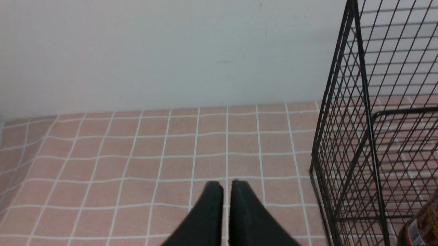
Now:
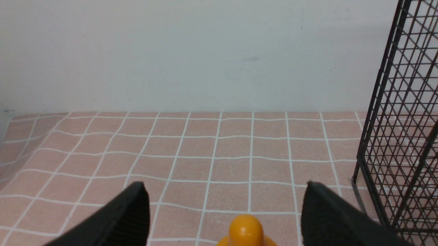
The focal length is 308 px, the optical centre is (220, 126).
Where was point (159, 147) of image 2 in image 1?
[146, 148]
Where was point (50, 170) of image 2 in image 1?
[52, 178]
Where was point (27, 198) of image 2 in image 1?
[38, 207]
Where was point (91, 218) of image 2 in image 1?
on the gripper
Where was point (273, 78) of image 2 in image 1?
[243, 79]
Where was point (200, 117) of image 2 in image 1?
[180, 114]
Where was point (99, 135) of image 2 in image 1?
[90, 139]
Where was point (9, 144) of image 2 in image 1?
[8, 153]
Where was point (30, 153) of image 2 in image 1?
[30, 161]
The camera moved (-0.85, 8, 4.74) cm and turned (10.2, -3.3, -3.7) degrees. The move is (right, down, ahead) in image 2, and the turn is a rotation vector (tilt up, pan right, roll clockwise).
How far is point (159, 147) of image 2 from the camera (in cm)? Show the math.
Same point in image 1: (146, 148)
Lens distortion: small
Without the rotation = (146, 148) rotated by (-10.2, 3.3, 3.7) degrees = (160, 199)
Parallax in y = 199 − 147 = 52 px
Pixels from centre = 199 − 126 = 73 px
Depth = (focal length × move down − pixels from centre × move ahead) ÷ parallax = (308 × 8 − 73 × 4.74) ÷ 52 = (2464 − 346.02) ÷ 52 = 2117.98 ÷ 52 = 40.7 cm
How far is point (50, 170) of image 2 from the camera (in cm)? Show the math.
Same point in image 1: (52, 178)
Lens distortion: small
Without the rotation = (52, 178) rotated by (-10.2, 3.3, 3.7) degrees = (63, 223)
Parallax in y = 223 − 170 = 53 px
Pixels from centre = 223 − 126 = 97 px
Depth = (focal length × move down − pixels from centre × move ahead) ÷ parallax = (308 × 8 − 97 × 4.74) ÷ 53 = (2464 − 459.78) ÷ 53 = 2004.22 ÷ 53 = 37.8 cm
